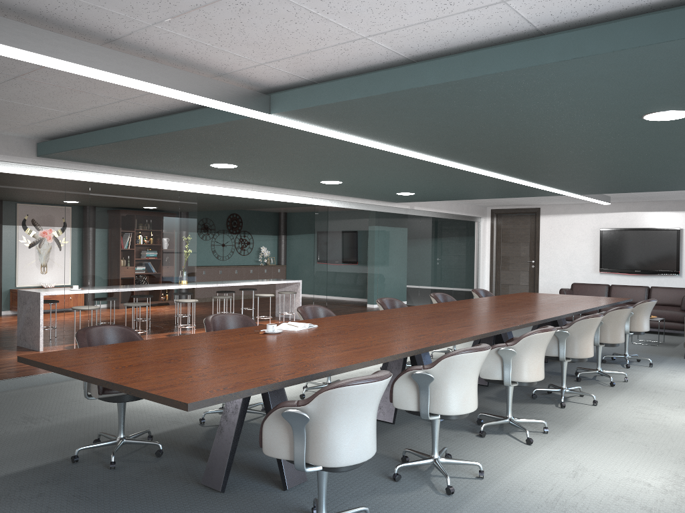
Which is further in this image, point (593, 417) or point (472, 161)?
point (472, 161)

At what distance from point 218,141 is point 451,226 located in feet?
25.3

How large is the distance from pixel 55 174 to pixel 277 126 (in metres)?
2.78

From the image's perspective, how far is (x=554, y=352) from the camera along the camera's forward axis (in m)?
4.92

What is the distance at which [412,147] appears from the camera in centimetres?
441

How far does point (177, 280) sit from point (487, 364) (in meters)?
3.77

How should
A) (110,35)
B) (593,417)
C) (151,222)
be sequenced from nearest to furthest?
(110,35)
(593,417)
(151,222)

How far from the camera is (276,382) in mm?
2473

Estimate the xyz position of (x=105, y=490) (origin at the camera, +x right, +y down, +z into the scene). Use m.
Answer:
(-1.23, 1.21, 3.06)

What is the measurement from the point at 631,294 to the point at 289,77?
28.3ft

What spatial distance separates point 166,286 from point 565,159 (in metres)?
4.18

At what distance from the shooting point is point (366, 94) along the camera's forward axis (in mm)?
2969

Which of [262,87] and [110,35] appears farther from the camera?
[262,87]

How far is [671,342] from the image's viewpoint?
8.51 m

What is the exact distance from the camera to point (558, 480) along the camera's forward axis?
3291mm

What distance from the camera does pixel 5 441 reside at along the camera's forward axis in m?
3.81

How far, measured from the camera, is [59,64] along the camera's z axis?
2464 millimetres

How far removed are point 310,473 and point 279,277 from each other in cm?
1224

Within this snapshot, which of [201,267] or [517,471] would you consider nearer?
[517,471]

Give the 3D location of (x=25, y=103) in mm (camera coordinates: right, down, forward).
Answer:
(-2085, -1006, 3904)

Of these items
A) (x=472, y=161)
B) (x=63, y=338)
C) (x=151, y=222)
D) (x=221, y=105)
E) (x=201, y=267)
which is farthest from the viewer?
(x=201, y=267)

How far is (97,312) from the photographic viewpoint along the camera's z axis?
578 centimetres

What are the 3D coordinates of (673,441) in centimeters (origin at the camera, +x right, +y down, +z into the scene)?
(224, 125, 401)
